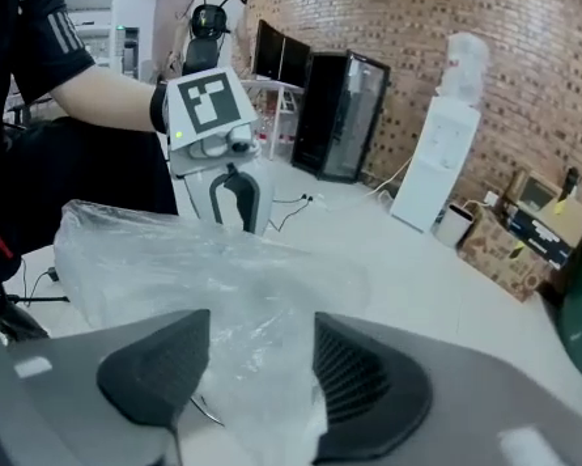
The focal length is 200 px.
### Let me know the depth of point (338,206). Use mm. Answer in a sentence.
The z-distance from the camera to point (338,206) is 1326 mm.

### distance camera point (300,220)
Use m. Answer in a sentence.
The depth of point (300,220) is 1.08 m.

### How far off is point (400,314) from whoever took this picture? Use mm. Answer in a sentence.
From the lens, point (400,314) is about 698 mm away.

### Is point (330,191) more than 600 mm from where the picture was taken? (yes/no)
Yes

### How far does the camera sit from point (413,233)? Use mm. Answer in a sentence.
Seen from the camera, point (413,233) lies at a depth of 1234 mm.

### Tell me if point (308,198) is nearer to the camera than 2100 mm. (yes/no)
Yes

